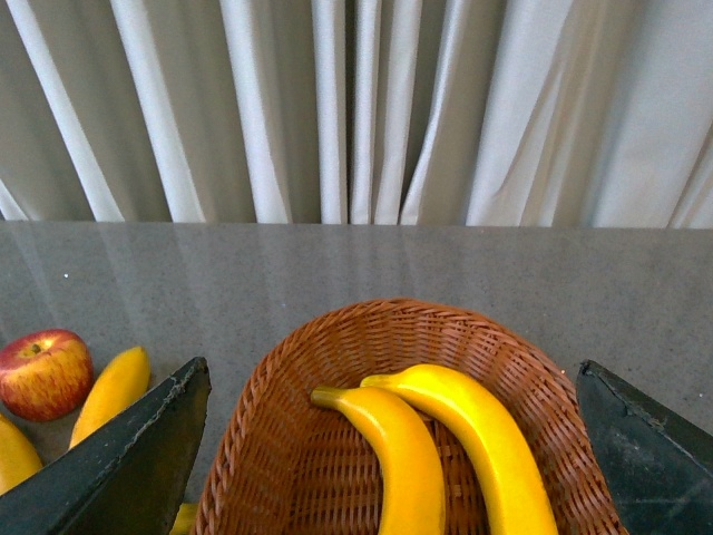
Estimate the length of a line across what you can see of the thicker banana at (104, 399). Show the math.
Real span ≈ 8.6 cm
Edges: (72, 432), (147, 357)
Apparent span = √((147 - 72)² + (432 - 357)²) = 106 px
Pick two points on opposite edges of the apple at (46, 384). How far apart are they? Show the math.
Real span ≈ 7.8 cm
Edges: (46, 330), (46, 420)
Apparent span = 420 - 330 = 90 px
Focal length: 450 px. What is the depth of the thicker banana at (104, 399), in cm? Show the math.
Depth = focal length × real span / apparent span = 450 × 8.6 / 106 = 36.5 cm
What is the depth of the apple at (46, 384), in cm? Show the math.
Depth = focal length × real span / apparent span = 450 × 7.8 / 90 = 39.0 cm
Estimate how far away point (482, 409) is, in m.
0.309
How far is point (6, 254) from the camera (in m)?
0.605
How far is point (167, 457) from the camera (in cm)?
8.0
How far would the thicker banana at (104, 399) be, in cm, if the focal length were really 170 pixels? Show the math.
Depth = focal length × real span / apparent span = 170 × 8.6 / 106 = 13.8 cm
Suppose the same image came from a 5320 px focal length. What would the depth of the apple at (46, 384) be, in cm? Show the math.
Depth = focal length × real span / apparent span = 5320 × 7.8 / 90 = 461.1 cm
